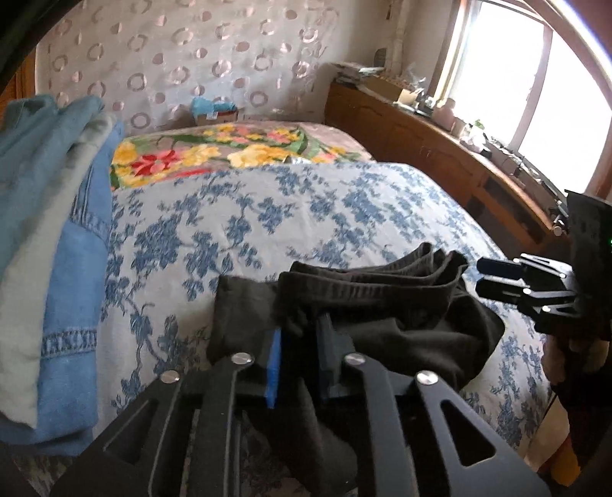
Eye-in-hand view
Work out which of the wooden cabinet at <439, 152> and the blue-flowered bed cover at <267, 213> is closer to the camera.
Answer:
blue-flowered bed cover
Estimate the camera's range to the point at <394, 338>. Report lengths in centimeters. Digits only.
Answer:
12.5
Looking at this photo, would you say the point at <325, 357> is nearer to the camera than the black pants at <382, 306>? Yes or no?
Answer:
Yes
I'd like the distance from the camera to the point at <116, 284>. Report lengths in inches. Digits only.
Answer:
5.9
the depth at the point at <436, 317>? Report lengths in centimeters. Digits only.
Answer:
14.8
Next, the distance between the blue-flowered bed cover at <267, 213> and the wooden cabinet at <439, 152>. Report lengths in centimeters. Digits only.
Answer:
135.7
